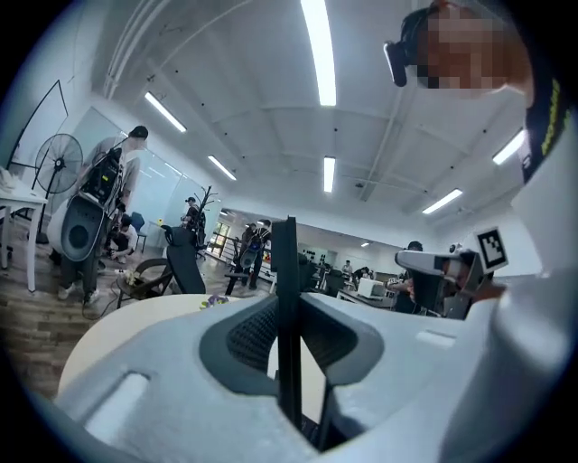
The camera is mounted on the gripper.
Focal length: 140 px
Which is the more faraway one, point [345, 221] or point [389, 122]? Answer in JSON. Answer: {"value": "point [345, 221]"}
Determine the additional camera distance of point [219, 269] over point [351, 151]. Report lengths in feet. Roughly is fine. Answer in JSON. Answer: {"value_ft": 3}
I want to know how far point [256, 205] is from the camera. Report lengths in feet. Roughly is fine. Answer in JSON. Answer: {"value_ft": 17}
Along the viewing direction, how far away is point [387, 120] (feet)? Roughly is fine. Answer in JSON. Answer: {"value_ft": 6}
Along the viewing direction, how far away is point [166, 237] (feet)? Roughly is fine. Answer in JSON. Answer: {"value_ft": 3}
